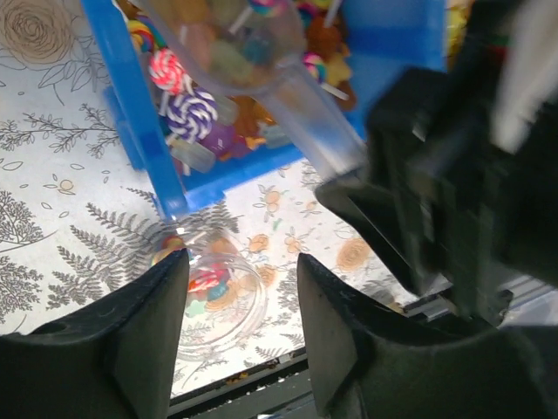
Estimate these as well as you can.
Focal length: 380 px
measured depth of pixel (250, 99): 0.215 m
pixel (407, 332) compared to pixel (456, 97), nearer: pixel (407, 332)
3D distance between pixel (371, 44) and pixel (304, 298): 0.149 m
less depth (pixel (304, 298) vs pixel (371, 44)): pixel (304, 298)
